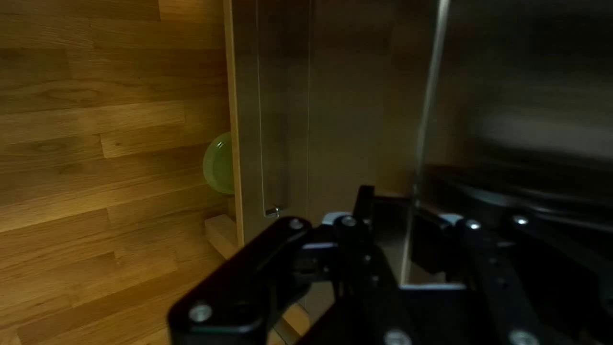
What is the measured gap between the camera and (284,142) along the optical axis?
580 mm

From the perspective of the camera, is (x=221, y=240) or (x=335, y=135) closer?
(x=335, y=135)

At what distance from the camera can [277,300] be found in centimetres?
10.3

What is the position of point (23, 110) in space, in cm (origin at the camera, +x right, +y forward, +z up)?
(-52.7, 65.0, 11.5)

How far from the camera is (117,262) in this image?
0.847m

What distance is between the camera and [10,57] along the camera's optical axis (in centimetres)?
61.7

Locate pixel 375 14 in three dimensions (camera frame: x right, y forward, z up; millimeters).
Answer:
(71, 371, 168)

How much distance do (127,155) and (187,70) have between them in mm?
238

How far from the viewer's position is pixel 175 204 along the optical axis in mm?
898

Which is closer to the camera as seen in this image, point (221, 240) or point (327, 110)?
point (327, 110)

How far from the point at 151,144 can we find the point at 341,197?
53.8cm

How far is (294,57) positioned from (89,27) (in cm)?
45.0

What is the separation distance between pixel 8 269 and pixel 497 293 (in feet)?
3.007

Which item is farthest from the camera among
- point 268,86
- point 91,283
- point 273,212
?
point 91,283

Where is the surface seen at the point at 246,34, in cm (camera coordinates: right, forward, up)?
(-9.9, 56.0, 22.1)

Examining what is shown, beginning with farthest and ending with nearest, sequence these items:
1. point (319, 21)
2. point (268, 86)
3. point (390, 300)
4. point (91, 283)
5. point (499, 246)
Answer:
point (91, 283) → point (268, 86) → point (319, 21) → point (499, 246) → point (390, 300)

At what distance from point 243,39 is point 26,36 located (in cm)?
39.4

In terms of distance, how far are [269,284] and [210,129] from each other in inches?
33.53

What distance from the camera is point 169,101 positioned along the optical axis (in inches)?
32.08

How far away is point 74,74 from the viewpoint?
0.683 m

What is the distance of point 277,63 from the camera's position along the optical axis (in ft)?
1.756

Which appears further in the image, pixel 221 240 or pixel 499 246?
pixel 221 240

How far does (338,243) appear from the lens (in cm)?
11.5
